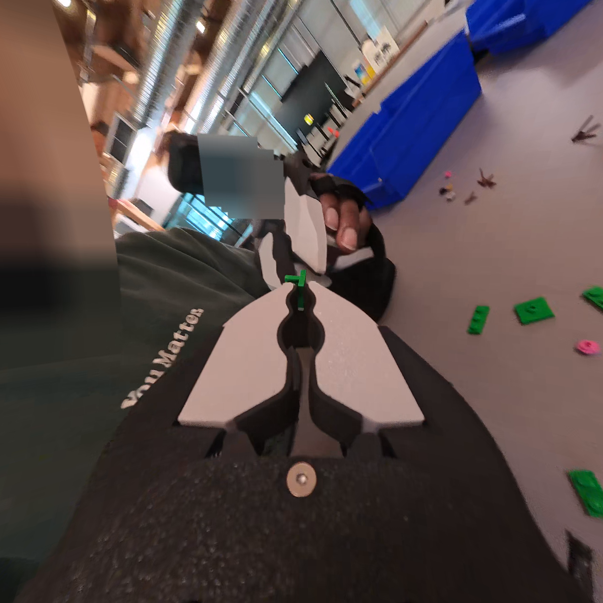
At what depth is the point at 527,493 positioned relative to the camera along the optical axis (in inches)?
4.80

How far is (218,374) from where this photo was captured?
76 millimetres

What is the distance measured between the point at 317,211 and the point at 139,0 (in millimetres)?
4948

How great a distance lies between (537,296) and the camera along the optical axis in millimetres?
174

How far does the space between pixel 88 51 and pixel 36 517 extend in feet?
13.416

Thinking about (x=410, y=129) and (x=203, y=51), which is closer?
(x=410, y=129)

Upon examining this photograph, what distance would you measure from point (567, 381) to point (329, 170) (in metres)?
0.566

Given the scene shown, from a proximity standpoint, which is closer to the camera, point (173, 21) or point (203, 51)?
point (173, 21)

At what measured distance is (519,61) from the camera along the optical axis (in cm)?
42.3

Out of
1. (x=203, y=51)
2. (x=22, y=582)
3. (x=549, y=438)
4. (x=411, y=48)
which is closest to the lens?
(x=549, y=438)

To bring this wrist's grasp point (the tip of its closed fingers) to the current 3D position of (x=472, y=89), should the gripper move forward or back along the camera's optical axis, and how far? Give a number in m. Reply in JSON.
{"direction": "forward", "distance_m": 0.300}

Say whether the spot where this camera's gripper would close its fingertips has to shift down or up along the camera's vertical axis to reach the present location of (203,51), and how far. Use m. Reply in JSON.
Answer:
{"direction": "up", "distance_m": 4.523}

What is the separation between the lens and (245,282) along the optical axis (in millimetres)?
433

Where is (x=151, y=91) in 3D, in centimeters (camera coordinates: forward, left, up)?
(317.0, 187.9, 263.5)

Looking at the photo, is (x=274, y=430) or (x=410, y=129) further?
(x=410, y=129)

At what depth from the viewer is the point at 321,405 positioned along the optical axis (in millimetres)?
70

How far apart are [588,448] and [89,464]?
299mm

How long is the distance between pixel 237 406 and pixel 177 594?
3.4 centimetres

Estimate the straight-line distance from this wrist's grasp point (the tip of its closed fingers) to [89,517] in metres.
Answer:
0.115

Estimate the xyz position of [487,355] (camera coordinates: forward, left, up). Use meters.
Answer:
(0.174, -0.128, -0.037)

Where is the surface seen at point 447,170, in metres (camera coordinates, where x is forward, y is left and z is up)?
(0.380, -0.219, 0.197)

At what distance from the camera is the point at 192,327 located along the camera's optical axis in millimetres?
282

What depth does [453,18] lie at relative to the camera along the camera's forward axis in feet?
2.959

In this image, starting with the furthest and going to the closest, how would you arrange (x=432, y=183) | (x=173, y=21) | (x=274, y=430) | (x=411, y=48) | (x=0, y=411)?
1. (x=173, y=21)
2. (x=411, y=48)
3. (x=432, y=183)
4. (x=0, y=411)
5. (x=274, y=430)

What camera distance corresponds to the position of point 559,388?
13.7 cm

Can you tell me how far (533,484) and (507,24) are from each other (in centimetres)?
66.3

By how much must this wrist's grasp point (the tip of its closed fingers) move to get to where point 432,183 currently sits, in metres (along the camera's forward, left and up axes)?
(0.244, -0.200, 0.172)
